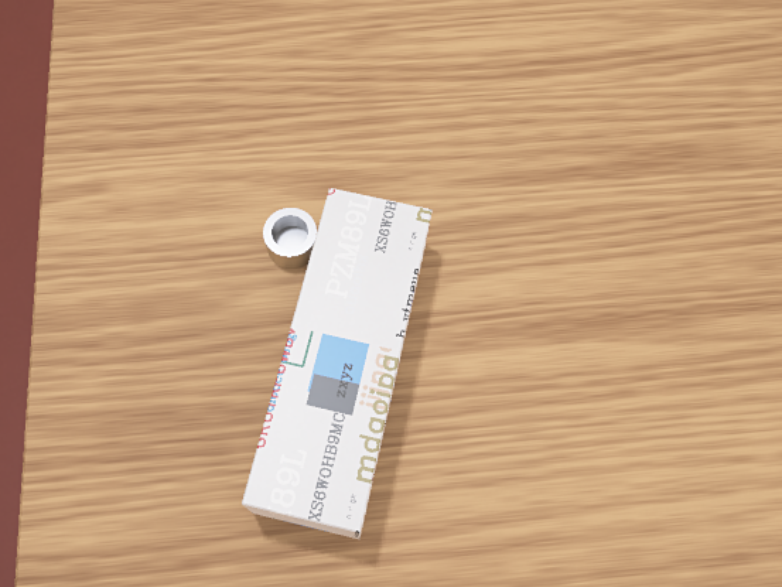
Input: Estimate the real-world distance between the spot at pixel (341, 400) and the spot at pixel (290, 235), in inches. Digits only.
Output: 5
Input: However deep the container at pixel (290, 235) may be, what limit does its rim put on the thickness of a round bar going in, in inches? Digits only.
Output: 1
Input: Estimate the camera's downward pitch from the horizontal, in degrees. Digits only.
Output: 70
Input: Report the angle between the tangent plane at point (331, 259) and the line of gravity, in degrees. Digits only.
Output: 90
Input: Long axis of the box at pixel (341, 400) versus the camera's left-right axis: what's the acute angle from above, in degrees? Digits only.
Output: 78
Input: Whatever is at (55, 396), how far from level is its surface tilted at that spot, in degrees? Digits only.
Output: 0
